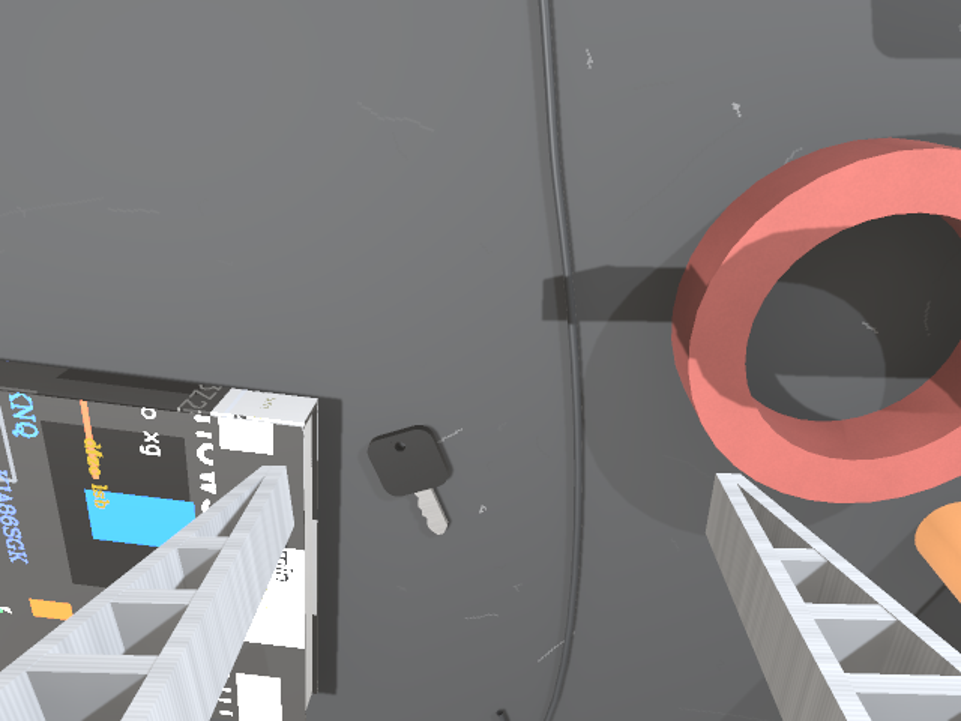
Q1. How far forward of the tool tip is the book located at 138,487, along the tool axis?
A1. 8.8 cm

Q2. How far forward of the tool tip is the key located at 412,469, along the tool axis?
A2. 10.1 cm

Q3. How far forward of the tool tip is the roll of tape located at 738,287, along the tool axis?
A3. 7.8 cm

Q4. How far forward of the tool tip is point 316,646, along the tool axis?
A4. 10.4 cm

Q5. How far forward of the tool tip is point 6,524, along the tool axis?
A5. 8.9 cm

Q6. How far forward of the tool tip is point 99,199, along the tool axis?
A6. 10.6 cm

